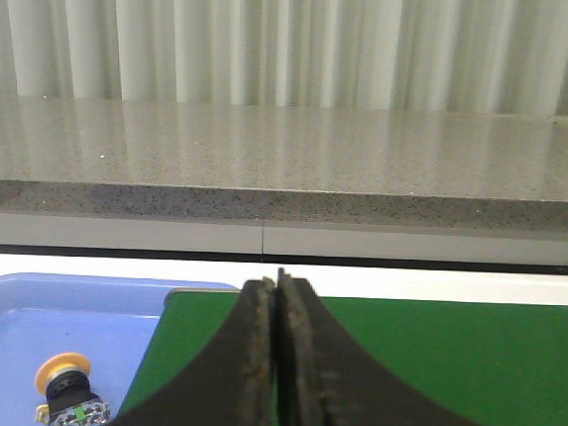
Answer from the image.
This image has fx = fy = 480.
Q1. Which is farther from the spot the photo was taken from, the spot at pixel (179, 223) or the spot at pixel (273, 11)?
A1. The spot at pixel (273, 11).

Q2. Which is farther from the spot the photo was taken from, the spot at pixel (191, 62) or the spot at pixel (263, 405)?
A2. The spot at pixel (191, 62).

Q3. Which is farther from the spot the photo was taken from, the spot at pixel (430, 92) or the spot at pixel (187, 301)?
A3. The spot at pixel (430, 92).

Q4. From the camera, how far is the spot at pixel (84, 19)?
A4. 102.5 centimetres.

